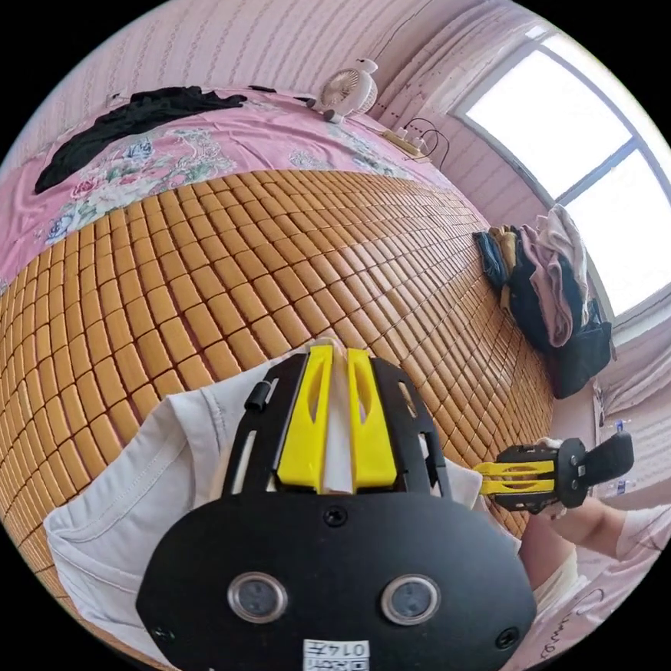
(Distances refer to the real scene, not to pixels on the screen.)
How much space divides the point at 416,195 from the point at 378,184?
14.8 cm

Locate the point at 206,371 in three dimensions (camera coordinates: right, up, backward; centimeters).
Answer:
(-10.3, -2.8, -15.4)

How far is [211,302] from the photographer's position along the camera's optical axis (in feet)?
0.581

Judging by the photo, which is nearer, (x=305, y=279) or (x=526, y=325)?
(x=305, y=279)

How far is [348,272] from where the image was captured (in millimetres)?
260

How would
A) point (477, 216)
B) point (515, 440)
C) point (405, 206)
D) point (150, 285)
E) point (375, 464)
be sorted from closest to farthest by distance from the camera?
point (375, 464)
point (150, 285)
point (515, 440)
point (405, 206)
point (477, 216)

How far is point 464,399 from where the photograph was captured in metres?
0.264

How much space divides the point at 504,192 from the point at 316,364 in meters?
1.675

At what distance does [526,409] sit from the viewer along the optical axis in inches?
13.39

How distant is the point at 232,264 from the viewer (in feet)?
0.659

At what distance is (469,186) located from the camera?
107.1 cm

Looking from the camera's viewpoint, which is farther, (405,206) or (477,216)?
(477,216)

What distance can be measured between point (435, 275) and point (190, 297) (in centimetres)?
36.0

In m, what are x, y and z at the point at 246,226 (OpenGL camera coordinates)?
(-0.105, 0.129, -0.227)

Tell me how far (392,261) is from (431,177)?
0.704m

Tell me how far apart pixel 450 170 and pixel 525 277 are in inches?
48.10

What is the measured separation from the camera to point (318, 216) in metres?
0.284

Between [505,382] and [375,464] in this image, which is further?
[505,382]

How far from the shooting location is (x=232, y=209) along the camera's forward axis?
229 millimetres

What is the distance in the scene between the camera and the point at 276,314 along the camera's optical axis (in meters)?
0.199

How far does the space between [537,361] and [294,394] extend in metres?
0.704

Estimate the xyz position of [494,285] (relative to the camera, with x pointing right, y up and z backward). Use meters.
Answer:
(0.397, 0.131, -0.452)

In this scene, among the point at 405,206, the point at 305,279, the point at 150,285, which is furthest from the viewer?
the point at 405,206
